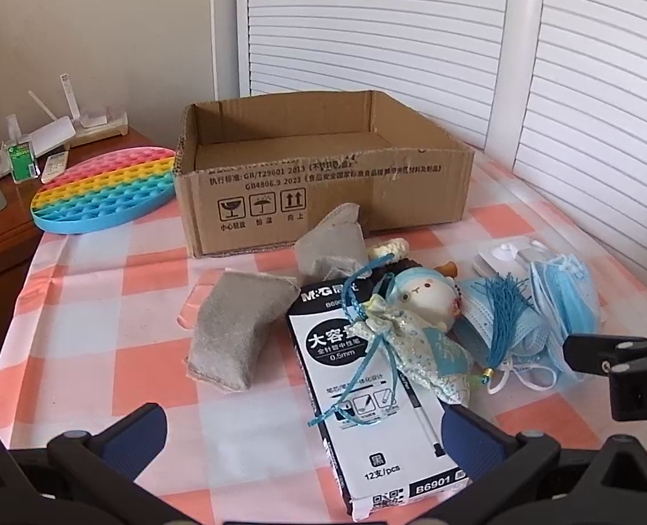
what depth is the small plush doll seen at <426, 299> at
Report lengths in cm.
approx. 24.9 centimeters

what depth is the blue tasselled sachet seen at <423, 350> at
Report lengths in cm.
approx. 21.0 centimeters

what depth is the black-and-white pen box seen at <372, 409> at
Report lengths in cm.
approx. 20.6 centimeters

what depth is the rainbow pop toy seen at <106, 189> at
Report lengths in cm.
approx. 43.3 centimeters

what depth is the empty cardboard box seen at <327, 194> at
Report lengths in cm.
approx. 33.8 centimeters

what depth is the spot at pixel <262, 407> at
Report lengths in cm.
approx. 23.1 centimeters

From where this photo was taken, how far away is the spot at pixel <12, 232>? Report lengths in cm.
approx. 49.8 centimeters

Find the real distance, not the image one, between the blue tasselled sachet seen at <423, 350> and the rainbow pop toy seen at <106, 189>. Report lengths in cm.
approx. 39.4 centimeters

